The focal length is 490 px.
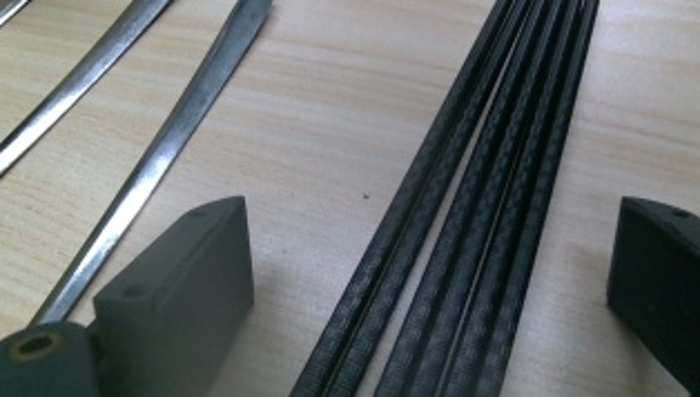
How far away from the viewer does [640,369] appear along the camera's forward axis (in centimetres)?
9.3

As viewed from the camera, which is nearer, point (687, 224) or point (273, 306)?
point (687, 224)

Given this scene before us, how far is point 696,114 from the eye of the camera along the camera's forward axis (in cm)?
12.0

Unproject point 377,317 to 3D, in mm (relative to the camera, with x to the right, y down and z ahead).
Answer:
(6, 25, 101)

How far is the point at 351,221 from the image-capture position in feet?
0.372

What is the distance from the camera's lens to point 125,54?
144mm

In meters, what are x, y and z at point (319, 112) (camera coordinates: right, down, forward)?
(-0.008, -0.023, 0.129)

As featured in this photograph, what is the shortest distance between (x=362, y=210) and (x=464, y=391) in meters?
0.045

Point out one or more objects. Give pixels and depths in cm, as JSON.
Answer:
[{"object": "black chopsticks", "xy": [473, 206], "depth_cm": 11.1}]

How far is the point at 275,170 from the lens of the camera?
122mm

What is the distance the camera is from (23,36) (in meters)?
0.150

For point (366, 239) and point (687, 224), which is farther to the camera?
point (366, 239)

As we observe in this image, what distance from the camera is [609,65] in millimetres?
130

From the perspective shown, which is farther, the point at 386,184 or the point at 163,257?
the point at 386,184

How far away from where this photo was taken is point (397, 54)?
13.7 centimetres

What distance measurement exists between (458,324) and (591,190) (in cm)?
4.7

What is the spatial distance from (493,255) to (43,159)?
11.4 centimetres

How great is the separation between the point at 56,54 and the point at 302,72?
7.3cm
